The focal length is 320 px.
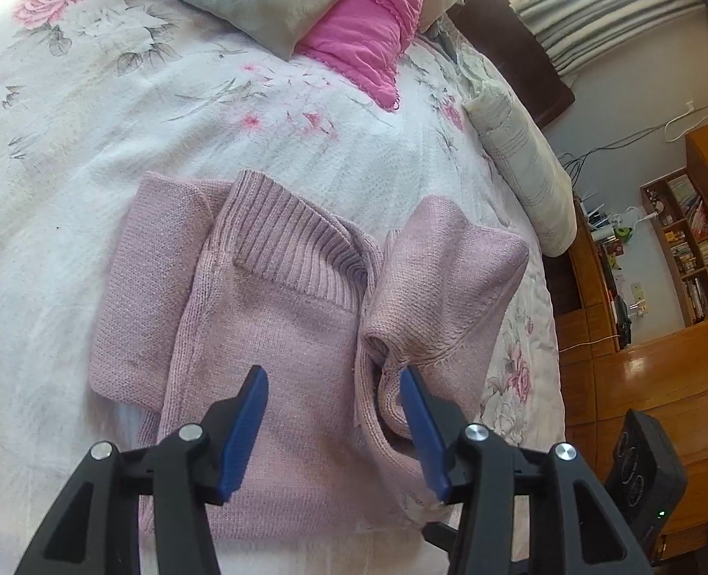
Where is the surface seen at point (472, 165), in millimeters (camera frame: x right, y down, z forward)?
(250, -254, 592)

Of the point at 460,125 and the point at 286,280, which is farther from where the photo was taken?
the point at 460,125

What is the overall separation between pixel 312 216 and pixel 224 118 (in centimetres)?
12.5

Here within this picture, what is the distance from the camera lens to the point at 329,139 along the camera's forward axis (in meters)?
0.30

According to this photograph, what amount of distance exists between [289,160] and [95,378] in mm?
239

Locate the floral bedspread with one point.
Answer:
(51, 175)

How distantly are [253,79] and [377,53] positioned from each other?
218 millimetres

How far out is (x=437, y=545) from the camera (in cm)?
13.1

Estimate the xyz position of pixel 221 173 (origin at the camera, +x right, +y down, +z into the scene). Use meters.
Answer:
(-0.107, -0.095, 0.231)

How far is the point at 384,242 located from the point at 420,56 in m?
0.60

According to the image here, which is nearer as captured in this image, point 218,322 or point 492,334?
point 218,322

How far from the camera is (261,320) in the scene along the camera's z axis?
0.721 ft

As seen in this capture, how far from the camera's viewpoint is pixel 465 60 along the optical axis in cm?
77.1

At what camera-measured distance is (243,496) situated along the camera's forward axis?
0.541ft

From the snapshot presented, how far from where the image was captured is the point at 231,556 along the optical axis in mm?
137

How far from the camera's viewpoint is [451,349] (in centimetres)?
23.3

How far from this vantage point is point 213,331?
19.0 cm

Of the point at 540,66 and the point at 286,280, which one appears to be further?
the point at 540,66

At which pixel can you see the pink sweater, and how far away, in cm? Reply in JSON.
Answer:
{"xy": [281, 349], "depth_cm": 22.1}
